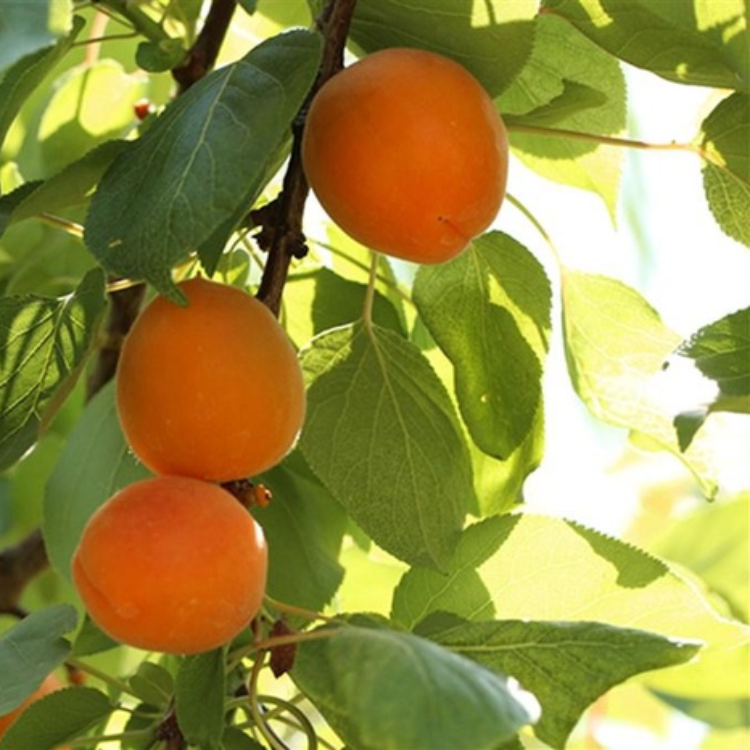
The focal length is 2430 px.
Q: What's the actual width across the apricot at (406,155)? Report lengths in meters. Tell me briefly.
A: 0.045 meters or so.
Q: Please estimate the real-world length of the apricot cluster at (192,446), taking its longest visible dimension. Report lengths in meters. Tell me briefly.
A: Maybe 0.081 meters.
